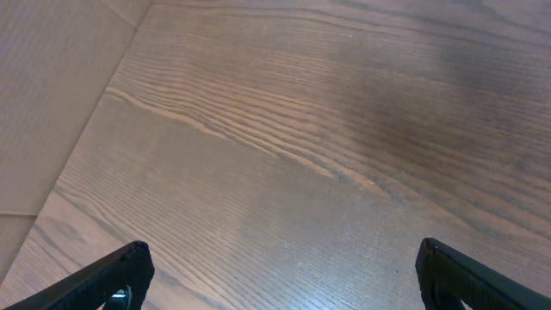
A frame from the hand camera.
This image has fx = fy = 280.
Any idea how far the surface at [272, 130] is from the surface at [232, 186], in cm? Just the number.
8.8
I'm checking: the surface at [315, 267] further than 60 centimetres from the camera? Return a boolean.
false
Answer this for the image: the surface at [295, 79] closer to the camera than the surface at [426, 296]? Return a boolean.
false
the surface at [272, 130] vs the surface at [21, 245], which is further away
surface at [21, 245]
If you measured straight from the surface at [496, 110] to the surface at [21, 245] with a ruler, what would you get, in cm? Just the number.
71.3
From the surface at [295, 79], how far is the surface at [426, 296], in cm? Just the number.
31.5
What's the camera's distance to the surface at [232, 186], in cm? Just the number.
35.9
Is the surface at [496, 110] more than 60 centimetres from where the picture was taken? Return a boolean.
false
